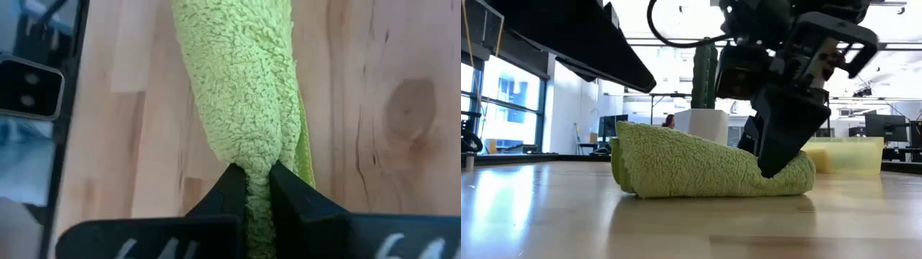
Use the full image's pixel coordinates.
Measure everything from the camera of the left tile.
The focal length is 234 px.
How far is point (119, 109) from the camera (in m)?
0.159
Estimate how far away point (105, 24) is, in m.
0.175
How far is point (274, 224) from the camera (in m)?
0.078
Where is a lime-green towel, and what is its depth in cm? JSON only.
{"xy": [241, 79], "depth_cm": 9.6}
